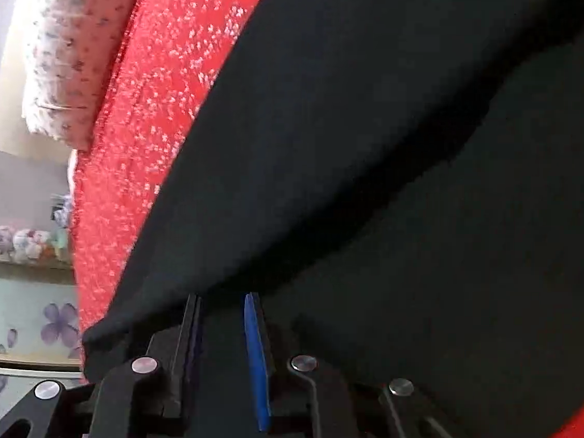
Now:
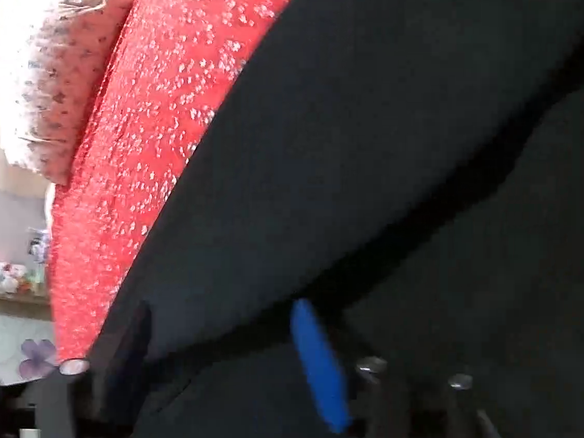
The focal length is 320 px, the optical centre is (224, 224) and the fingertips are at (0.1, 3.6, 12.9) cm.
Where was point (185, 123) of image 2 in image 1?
[194, 86]
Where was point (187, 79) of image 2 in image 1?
[196, 45]
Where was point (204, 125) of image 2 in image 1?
[209, 88]
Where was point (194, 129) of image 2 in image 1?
[202, 92]
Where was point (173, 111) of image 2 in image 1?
[184, 75]
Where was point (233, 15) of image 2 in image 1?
out of view
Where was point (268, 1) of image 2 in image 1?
out of view
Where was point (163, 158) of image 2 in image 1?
[174, 121]
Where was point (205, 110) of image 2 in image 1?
[212, 73]
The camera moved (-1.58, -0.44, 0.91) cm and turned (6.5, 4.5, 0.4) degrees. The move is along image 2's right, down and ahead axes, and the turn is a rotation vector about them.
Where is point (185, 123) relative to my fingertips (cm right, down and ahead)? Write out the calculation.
Same point in image 1: (194, 86)
Lens distortion: small
With the camera's turn undone = (194, 86) rotated by (-6.5, -4.5, -0.4) degrees = (169, 126)
Parallax in x = 169 - 185 = -16 px
Pixels from centre = 169 - 224 = -55 px
Depth = (focal length × move right - pixels from centre × move ahead) / parallax = (320 × (-1.58) - (-55) × 0.91) / (-16) = (-505.6 - (-50.05)) / (-16) = -455.55 / (-16) = 28.5 cm
Right of the camera ≈ -3.6 cm
Down from the camera ≈ -9.3 cm
Offset = (right, down, depth) - fingertips = (-3.6, -9.3, 28.5) - (0.1, 3.6, 12.9) = (-3.7, -12.9, 15.6) cm
Between the fingers? no
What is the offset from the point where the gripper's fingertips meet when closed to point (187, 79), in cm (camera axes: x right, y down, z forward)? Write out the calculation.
Same point in image 1: (196, 45)
Lens distortion: large, but it has little effect on this depth
With the camera's turn undone = (196, 45) rotated by (-6.5, -4.5, -0.4) degrees = (172, 89)
Parallax in x = 172 - 187 = -15 px
Pixels from centre = 172 - 224 = -52 px
Depth = (focal length × move right - pixels from centre × move ahead) / parallax = (320 × (-1.58) - (-52) × 0.91) / (-15) = (-505.6 - (-47.32)) / (-15) = -458.28 / (-15) = 30.6 cm
Right of the camera ≈ -3.8 cm
Down from the camera ≈ -14.9 cm
Offset = (right, down, depth) - fingertips = (-3.8, -14.9, 30.6) - (0.1, 3.6, 12.9) = (-3.9, -18.5, 17.7) cm
Between the fingers? no
